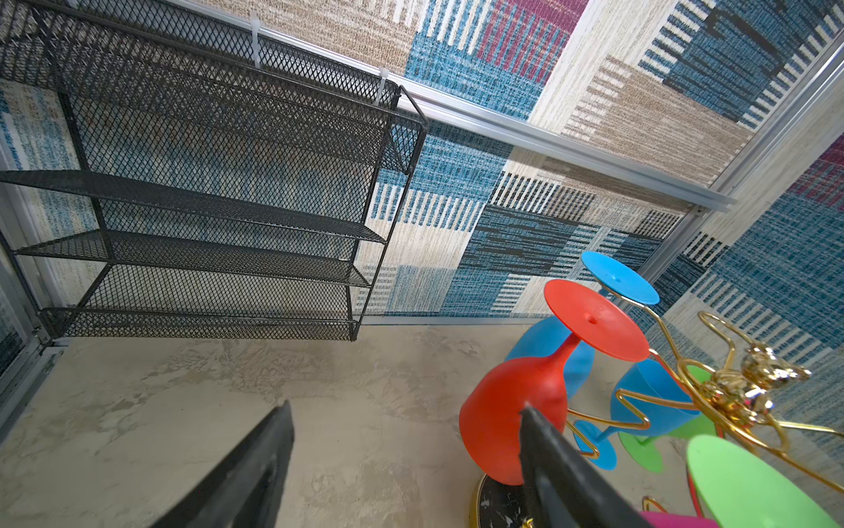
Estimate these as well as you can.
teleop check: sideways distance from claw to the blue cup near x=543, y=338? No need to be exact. 0.16m right.
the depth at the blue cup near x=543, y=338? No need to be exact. 0.34m.
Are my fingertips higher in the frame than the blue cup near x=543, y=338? No.
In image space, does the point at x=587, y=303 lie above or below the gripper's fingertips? Above.
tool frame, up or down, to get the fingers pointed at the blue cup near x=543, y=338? Down.
